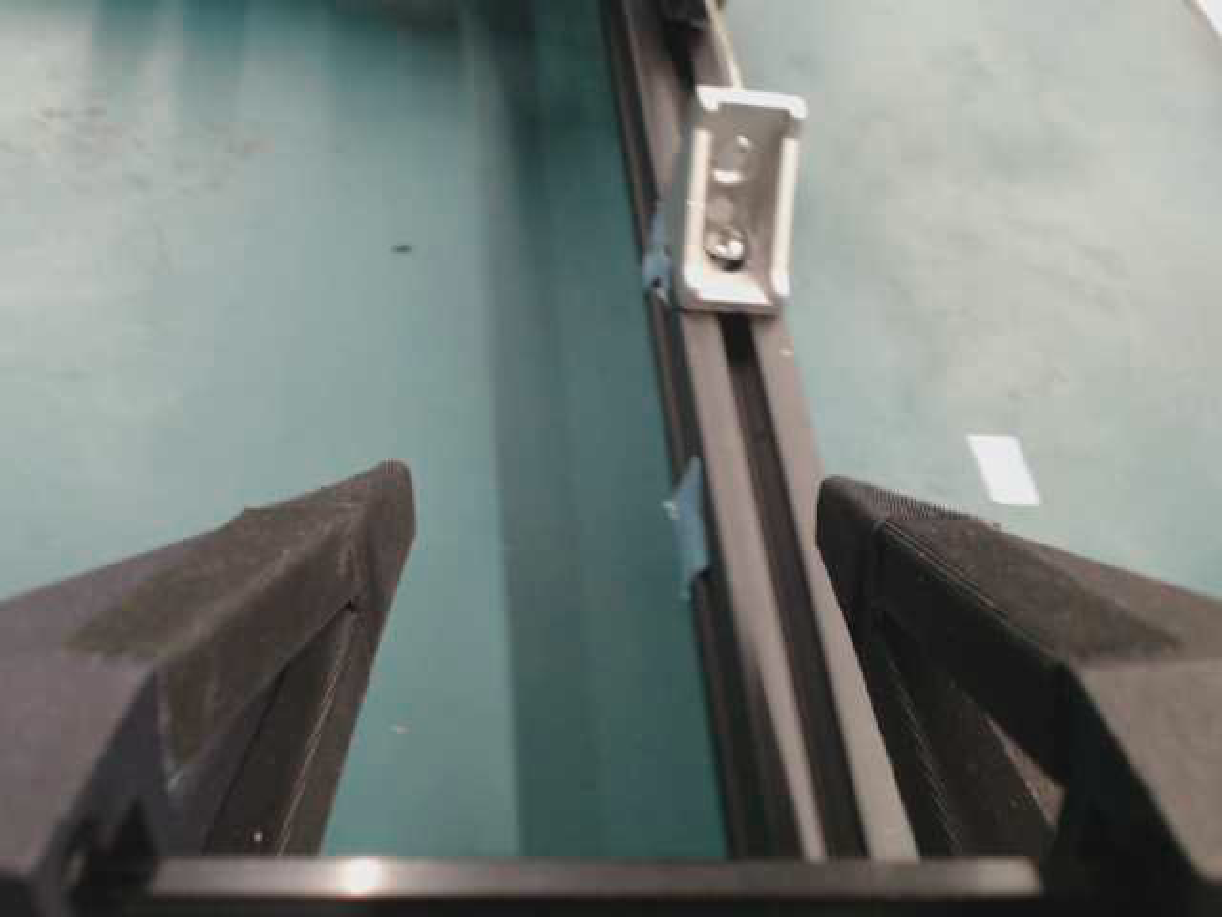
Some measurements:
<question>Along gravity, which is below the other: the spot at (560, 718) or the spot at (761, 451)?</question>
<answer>The spot at (560, 718)</answer>
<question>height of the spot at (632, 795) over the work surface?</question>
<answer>0 inches</answer>
